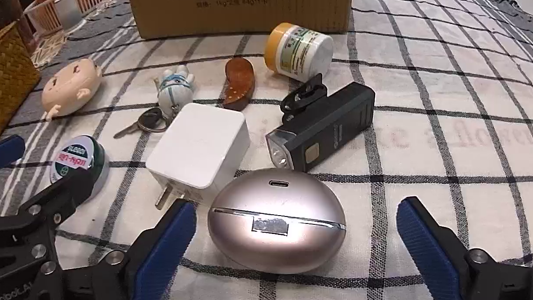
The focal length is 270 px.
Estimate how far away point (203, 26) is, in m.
0.254
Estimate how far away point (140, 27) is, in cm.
25.2
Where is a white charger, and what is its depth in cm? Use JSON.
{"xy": [200, 153], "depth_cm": 13.6}
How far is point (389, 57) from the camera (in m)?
0.232
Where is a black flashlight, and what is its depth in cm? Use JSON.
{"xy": [322, 126], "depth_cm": 14.2}
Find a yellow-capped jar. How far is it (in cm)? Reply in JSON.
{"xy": [298, 52], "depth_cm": 18.1}
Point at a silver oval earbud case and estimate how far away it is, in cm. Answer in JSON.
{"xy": [275, 220], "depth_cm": 10.5}
